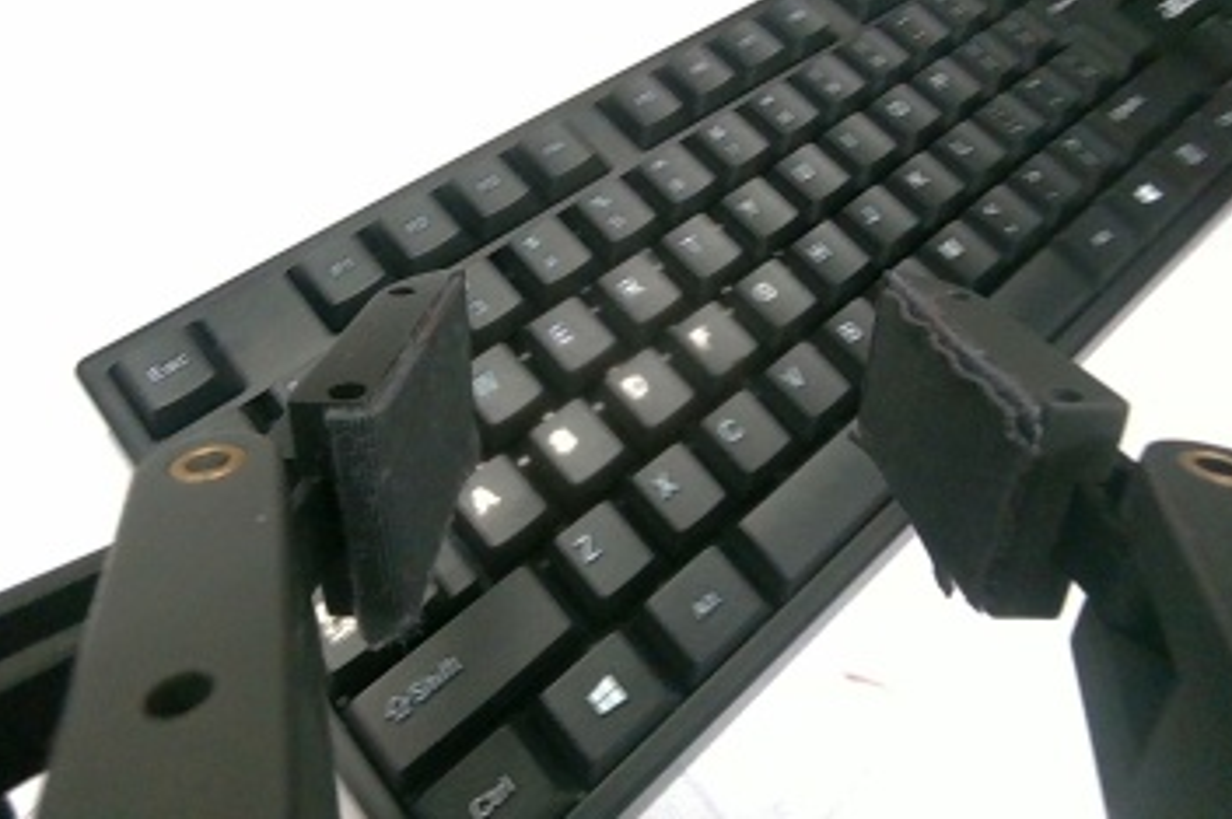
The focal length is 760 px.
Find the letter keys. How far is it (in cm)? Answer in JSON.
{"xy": [631, 400], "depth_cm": 15.2}
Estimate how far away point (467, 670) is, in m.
0.127
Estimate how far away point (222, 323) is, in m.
0.151
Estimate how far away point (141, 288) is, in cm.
17.2
